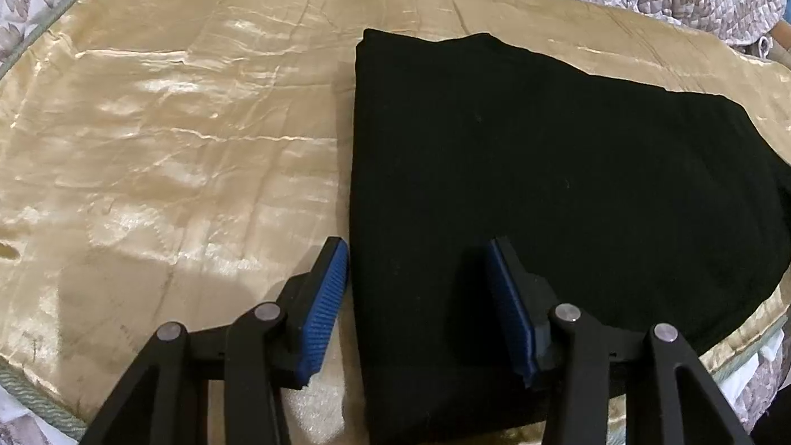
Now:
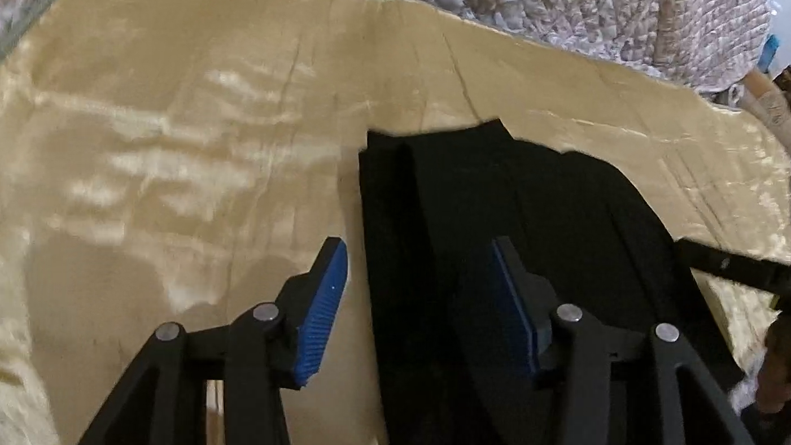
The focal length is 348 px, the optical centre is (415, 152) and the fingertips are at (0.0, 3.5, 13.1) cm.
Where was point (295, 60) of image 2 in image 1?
[304, 11]
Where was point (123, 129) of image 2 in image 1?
[150, 64]
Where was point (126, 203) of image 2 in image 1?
[146, 111]
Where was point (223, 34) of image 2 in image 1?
out of view
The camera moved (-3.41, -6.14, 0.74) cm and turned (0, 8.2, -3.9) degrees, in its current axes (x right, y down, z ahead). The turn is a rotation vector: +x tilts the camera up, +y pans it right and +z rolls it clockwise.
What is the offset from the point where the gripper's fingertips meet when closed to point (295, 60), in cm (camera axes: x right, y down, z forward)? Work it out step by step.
In image 1: (304, 11)
Lens distortion: too large to triangulate
Depth ≈ 26.1 cm
Right of the camera ≈ -9.7 cm
Down from the camera ≈ -7.4 cm
From the fingertips = (right, down, depth) - fingertips = (-9.7, -7.4, 26.1) - (0.0, 3.5, 13.1) = (-9.7, -10.9, 13.0) cm
Between the fingers? no
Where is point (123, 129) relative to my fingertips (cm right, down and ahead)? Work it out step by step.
In image 1: (150, 64)
Lens distortion: too large to triangulate
Depth ≈ 15.2 cm
Right of the camera ≈ -17.3 cm
Down from the camera ≈ -1.4 cm
From the fingertips = (right, down, depth) - fingertips = (-17.3, -1.4, 15.2) - (0.0, 3.5, 13.1) = (-17.3, -4.9, 2.1) cm
Between the fingers? no
